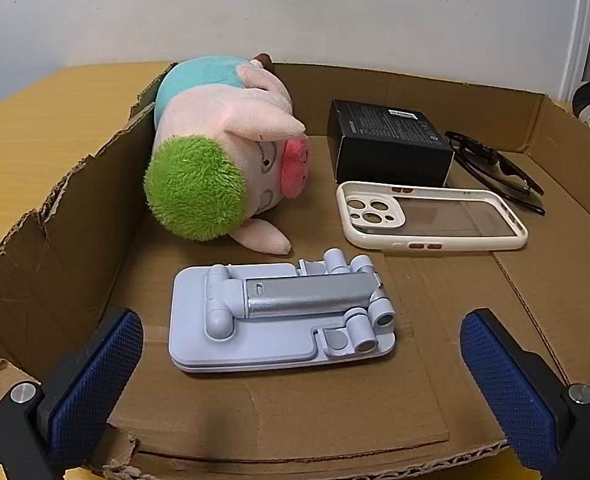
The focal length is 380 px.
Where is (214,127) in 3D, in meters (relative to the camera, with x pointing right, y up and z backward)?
(-0.044, 0.061, -0.200)

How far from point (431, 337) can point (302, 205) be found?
0.140 meters

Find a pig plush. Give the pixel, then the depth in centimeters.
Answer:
(232, 150), 20.1 centimeters

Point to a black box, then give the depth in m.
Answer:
[388,141], 0.295 m

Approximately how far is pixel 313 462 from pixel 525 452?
93 mm

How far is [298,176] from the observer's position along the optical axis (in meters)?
0.240

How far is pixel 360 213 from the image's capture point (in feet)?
0.922

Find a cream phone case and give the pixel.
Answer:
(431, 216)

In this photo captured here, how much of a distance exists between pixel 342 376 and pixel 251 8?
2.523 ft

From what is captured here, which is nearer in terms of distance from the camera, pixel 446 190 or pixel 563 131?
pixel 446 190

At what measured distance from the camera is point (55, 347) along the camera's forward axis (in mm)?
143

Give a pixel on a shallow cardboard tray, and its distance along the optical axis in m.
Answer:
(587,207), 0.318 m

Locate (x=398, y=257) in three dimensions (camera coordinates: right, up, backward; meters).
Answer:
(0.069, -0.012, -0.250)

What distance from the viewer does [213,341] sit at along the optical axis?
0.164 metres

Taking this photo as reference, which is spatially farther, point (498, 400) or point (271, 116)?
point (271, 116)

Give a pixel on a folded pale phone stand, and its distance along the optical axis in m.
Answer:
[279,309], 0.176 m

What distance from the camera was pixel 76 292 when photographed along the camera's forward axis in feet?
0.550

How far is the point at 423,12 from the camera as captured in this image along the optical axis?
708 millimetres

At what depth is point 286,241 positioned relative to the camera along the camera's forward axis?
9.31 inches

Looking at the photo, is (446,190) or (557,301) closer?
(557,301)

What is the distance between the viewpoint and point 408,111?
371 mm

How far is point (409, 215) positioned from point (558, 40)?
0.902 metres
